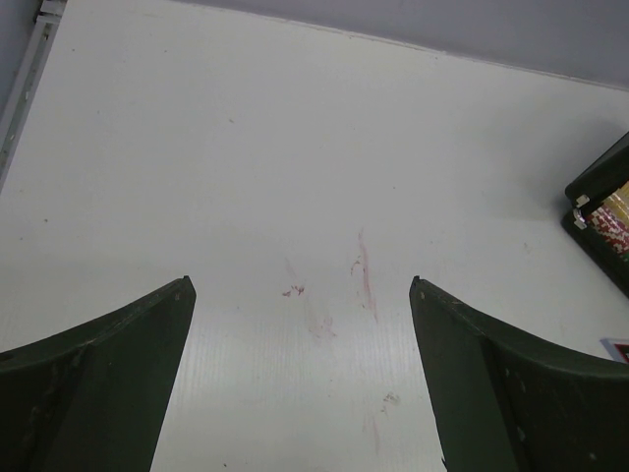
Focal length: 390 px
- Estimate how far the point at (x=33, y=104) lies from the point at (x=536, y=249) in the physical scene. Use cm.
- Approximately 65.4 centimeters.
- At what distance from the camera does the point at (x=111, y=106) appear? Use cm.
- Approximately 46.0 centimeters.
- Nearer to camera: the point at (x=459, y=65), or the point at (x=33, y=104)?
- The point at (x=33, y=104).
- Measured from the camera, is the point at (x=377, y=19) farther than the point at (x=99, y=66)?
- Yes.
- Find the real distance, not the image one, between the point at (x=459, y=65) and the point at (x=377, y=19). Use cm.
- Approximately 15.9 centimeters.
- How long would a straight line from the point at (x=111, y=106) to the point at (x=463, y=248) be? Use cm.
- Approximately 47.1 centimeters.
- I want to know how far the point at (x=463, y=248) is from the camera. Use cm.
- Approximately 49.6 centimeters.
